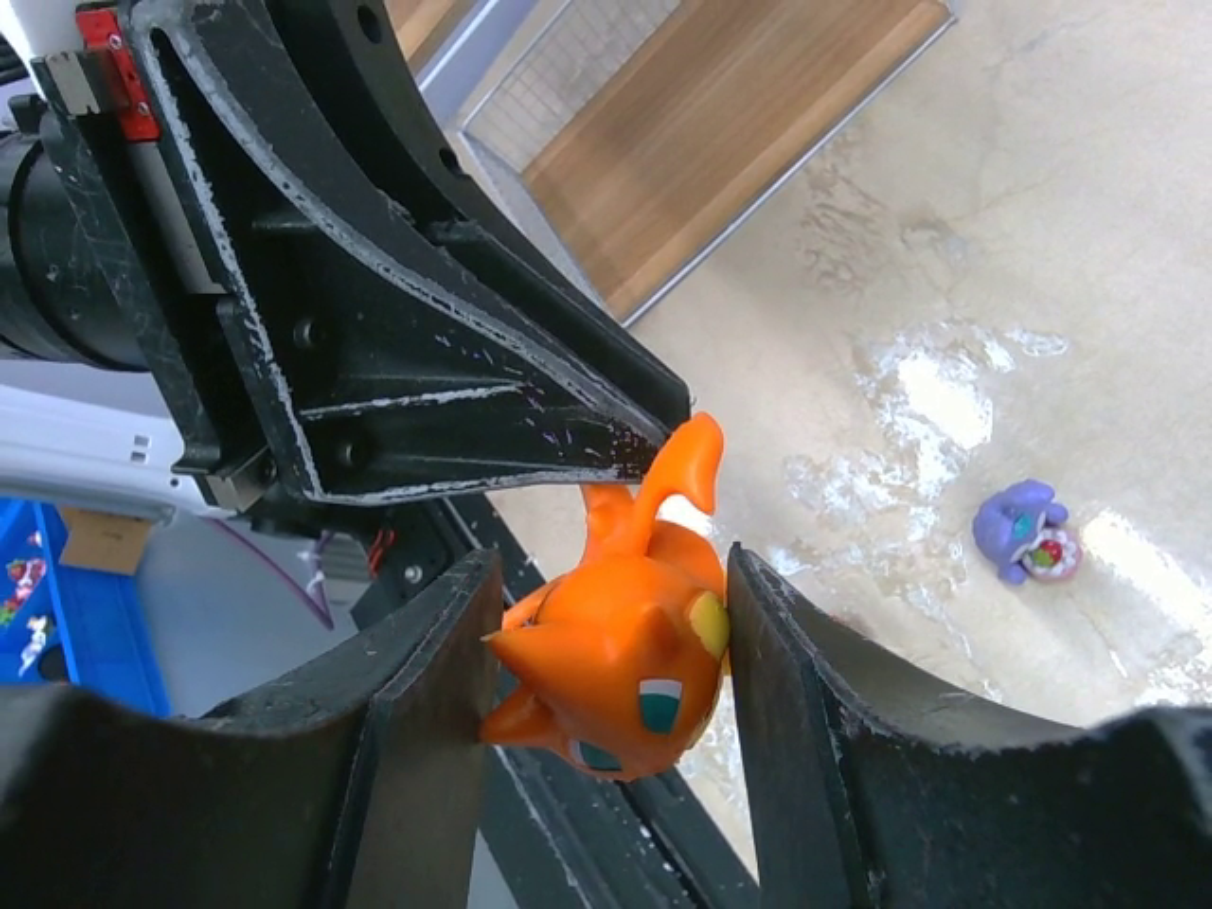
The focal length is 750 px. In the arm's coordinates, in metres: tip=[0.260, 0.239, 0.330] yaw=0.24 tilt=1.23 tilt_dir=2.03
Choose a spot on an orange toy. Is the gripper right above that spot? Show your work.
Orange toy: pixel (616, 648)
Where the gripper would land: (613, 555)
Error right in the picture ≈ 0.013 m
Error up in the picture ≈ -0.020 m
Picture right, in the arm's axes = (cos(yaw), sin(yaw)) = (cos(0.24), sin(0.24)) = (0.971, 0.238)
Picture up, in the arm's axes = (-sin(yaw), cos(yaw)) = (-0.238, 0.971)
Move = error right × picture right + error up × picture up = 0.013 × (0.971, 0.238) + (-0.020) × (-0.238, 0.971) = (0.017, -0.016) m
New position = tip + move = (0.260, 0.239) + (0.017, -0.016) = (0.277, 0.223) m
Length of the move = √(0.017² + (-0.016)²) = 0.023 m
Lined up (within 0.02 m)? 0.023 ≥ 0.02, so no
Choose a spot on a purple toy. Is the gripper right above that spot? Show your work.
Purple toy: pixel (1019, 534)
Where the gripper would land: (613, 555)
Error right in the picture ≈ 0.060 m
Error up in the picture ≈ 0.042 m
Picture right, in the arm's axes = (cos(yaw), sin(yaw)) = (cos(0.24), sin(0.24)) = (0.971, 0.238)
Picture up, in the arm's axes = (-sin(yaw), cos(yaw)) = (-0.238, 0.971)
Move = error right × picture right + error up × picture up = 0.060 × (0.971, 0.238) + 0.042 × (-0.238, 0.971) = (0.048, 0.055) m
New position = tip + move = (0.260, 0.239) + (0.048, 0.055) = (0.308, 0.294) m
Length of the move = √(0.048² + 0.055²) = 0.073 m
Lined up (within 0.02 m)? 0.073 ≥ 0.02, so no
